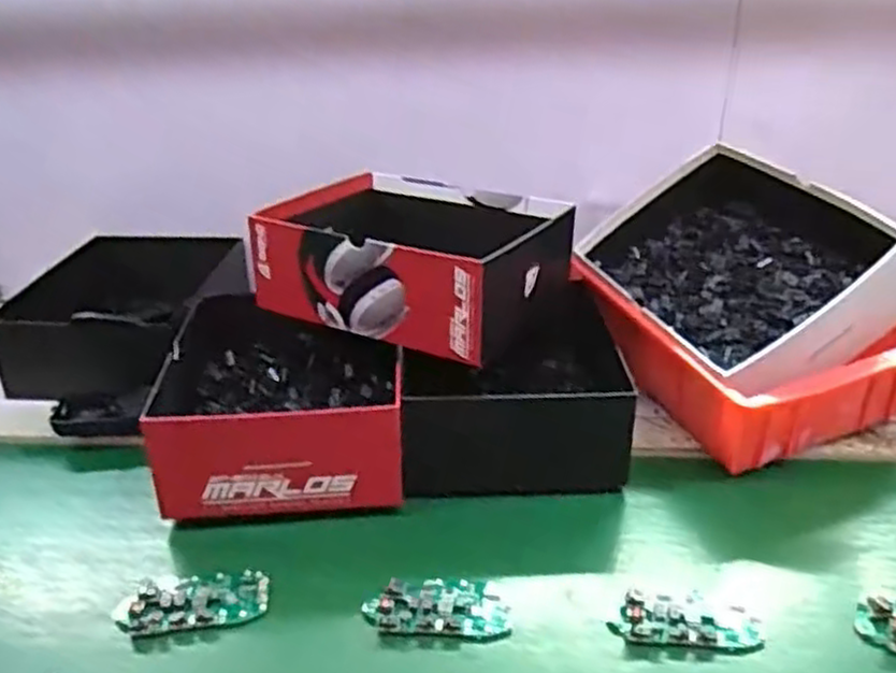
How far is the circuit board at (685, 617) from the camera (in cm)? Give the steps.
Opposite edges: (606, 621), (764, 634)
Actual span ~ 10.4 cm
Apparent span = sqrt((764 - 606)**2 + (634 - 621)**2) = 159 px
Focal length ~ 790 px
Depth = focal length * actual span / apparent span = 790 * 10.4 / 159 = 51.7 cm
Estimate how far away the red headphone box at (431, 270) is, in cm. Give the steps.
Opposite edges: (246, 223), (567, 275)
Actual span ~ 30.4 cm
Apparent span = sqrt((567 - 246)**2 + (275 - 223)**2) = 325 px
Depth = focal length * actual span / apparent span = 790 * 30.4 / 325 = 73.9 cm
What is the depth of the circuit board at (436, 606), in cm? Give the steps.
Opposite edges: (361, 605), (511, 618)
Actual span ~ 10.1 cm
Apparent span = sqrt((511 - 361)**2 + (618 - 605)**2) = 151 px
Depth = focal length * actual span / apparent span = 790 * 10.1 / 151 = 52.8 cm
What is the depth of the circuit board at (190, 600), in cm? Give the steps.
Opposite edges: (111, 613), (269, 596)
Actual span ~ 10.8 cm
Apparent span = sqrt((269 - 111)**2 + (613 - 596)**2) = 159 px
Depth = focal length * actual span / apparent span = 790 * 10.8 / 159 = 53.7 cm
